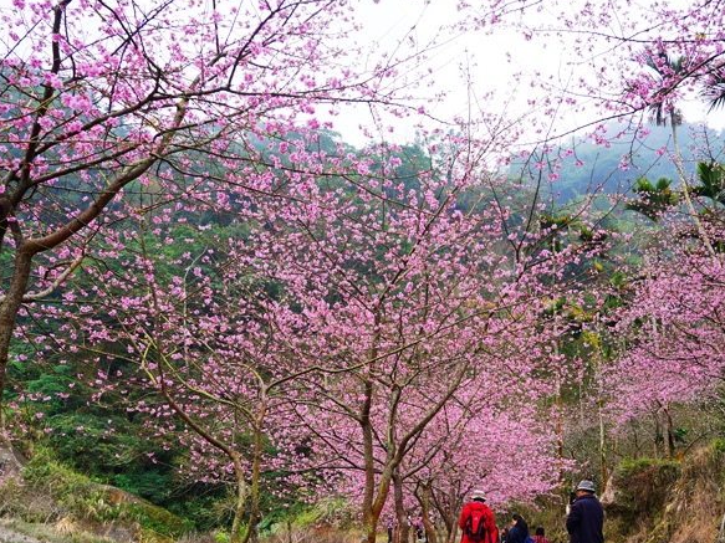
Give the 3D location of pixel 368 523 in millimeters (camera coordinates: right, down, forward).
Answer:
(95, 3283, 8214)

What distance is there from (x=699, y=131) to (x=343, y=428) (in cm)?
956

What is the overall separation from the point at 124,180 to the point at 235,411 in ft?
15.7

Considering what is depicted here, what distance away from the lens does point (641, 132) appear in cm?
521

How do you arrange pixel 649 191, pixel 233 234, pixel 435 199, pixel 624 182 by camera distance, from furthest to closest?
pixel 649 191
pixel 233 234
pixel 435 199
pixel 624 182

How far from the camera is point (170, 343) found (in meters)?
11.1

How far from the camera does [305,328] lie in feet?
45.6

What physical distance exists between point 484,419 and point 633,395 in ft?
19.6

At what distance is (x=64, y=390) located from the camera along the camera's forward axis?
2392 cm

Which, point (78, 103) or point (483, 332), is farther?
point (483, 332)

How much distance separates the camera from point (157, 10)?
16.5ft

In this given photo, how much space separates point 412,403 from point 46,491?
45.6 ft

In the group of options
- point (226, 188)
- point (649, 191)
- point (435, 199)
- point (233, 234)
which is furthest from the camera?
point (649, 191)

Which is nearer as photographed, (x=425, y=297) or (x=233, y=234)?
(x=425, y=297)

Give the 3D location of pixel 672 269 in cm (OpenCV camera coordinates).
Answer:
(684, -5, 1358)

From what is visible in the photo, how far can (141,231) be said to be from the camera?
7064 millimetres

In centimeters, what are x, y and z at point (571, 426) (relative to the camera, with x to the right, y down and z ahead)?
(808, 600, 2387)

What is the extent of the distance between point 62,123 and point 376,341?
17.5ft

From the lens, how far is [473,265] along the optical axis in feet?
32.9

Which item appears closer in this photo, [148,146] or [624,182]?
[148,146]

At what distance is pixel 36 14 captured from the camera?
5.06 m

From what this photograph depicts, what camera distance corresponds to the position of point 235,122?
16.9 feet

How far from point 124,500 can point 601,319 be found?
56.0 ft
